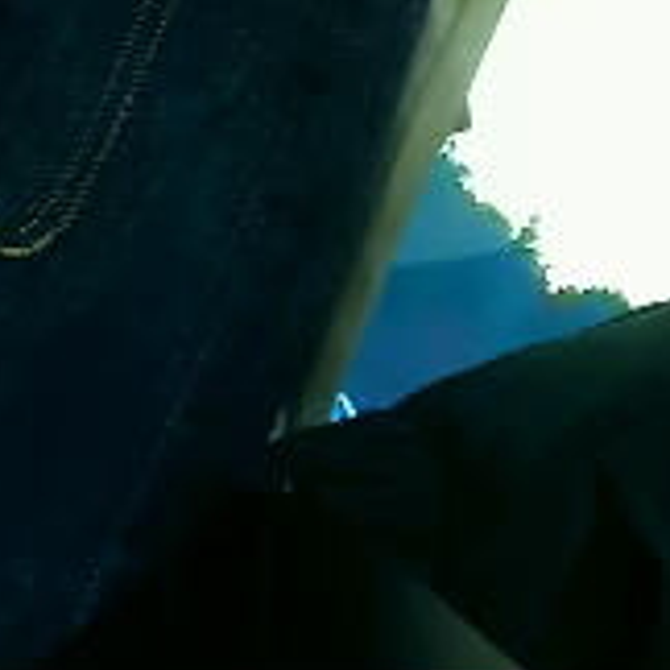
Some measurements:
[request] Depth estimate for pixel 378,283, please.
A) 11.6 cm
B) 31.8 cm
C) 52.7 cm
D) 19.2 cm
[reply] B
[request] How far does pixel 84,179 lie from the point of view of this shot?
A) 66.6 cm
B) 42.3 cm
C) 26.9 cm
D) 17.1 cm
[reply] C
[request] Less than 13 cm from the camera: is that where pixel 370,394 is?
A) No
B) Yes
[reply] A
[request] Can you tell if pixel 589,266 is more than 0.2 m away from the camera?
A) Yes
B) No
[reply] A
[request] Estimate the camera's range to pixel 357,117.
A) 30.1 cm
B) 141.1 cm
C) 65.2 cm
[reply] A
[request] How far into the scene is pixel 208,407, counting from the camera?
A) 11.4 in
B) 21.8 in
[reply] A
